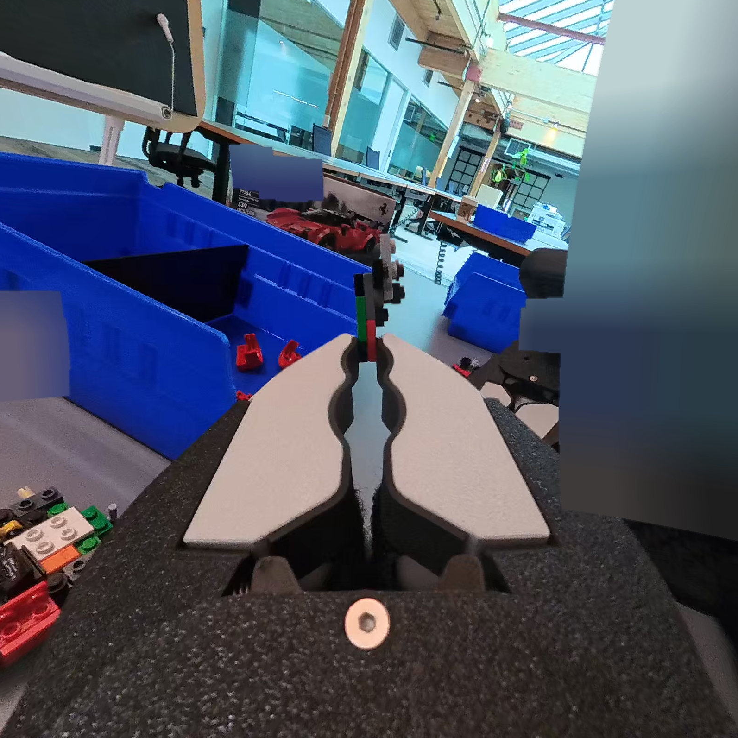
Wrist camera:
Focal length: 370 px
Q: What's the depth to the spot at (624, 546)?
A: 6.3 centimeters
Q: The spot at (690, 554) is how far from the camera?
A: 27.4 centimeters
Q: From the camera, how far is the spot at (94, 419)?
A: 22.6 centimeters
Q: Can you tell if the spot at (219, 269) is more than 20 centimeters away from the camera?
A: Yes
